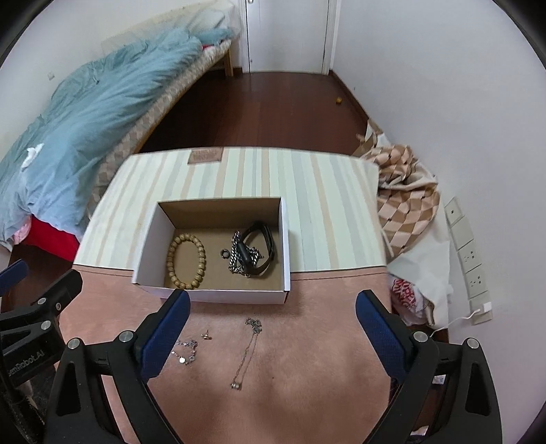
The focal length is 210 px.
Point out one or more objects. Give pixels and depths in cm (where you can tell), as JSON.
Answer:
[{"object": "thin pendant necklace", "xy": [246, 349]}, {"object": "tiny earring", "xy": [206, 335], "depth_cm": 23.6}]

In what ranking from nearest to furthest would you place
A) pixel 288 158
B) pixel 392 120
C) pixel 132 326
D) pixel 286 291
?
pixel 286 291
pixel 132 326
pixel 288 158
pixel 392 120

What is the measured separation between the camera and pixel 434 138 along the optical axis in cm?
62.2

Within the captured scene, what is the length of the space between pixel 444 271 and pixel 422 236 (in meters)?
0.151

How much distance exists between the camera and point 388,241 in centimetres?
61.1

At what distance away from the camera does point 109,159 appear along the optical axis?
450mm

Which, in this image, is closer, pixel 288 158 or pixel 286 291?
pixel 286 291

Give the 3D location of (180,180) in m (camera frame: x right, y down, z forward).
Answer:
(-0.179, -0.081, 0.380)

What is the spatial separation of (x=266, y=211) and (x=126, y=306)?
0.259m

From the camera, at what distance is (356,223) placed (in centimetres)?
32.8

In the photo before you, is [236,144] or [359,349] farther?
[236,144]

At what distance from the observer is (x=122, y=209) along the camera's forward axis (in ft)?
1.139

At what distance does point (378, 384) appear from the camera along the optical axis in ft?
0.634

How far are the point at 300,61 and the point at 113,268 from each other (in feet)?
7.932

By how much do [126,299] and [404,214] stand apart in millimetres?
791

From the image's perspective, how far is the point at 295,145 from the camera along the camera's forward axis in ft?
3.738

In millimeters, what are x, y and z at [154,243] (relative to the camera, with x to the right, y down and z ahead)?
(-159, 28, 254)

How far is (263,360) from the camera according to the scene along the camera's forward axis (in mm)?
220
